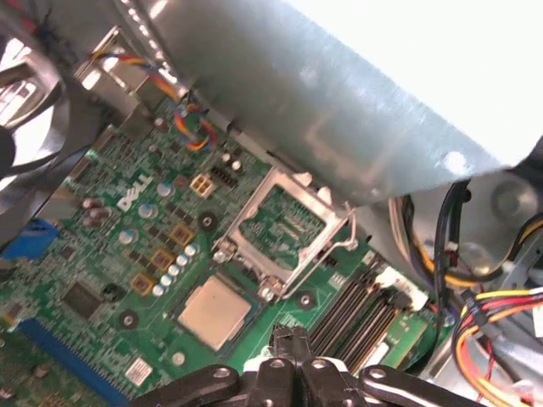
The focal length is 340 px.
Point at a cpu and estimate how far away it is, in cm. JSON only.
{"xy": [213, 311], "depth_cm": 19.3}
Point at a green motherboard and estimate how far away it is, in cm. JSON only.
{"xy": [103, 255], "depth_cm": 20.2}
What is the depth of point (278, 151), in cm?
19.4
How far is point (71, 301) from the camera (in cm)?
19.8
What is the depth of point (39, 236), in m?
0.189
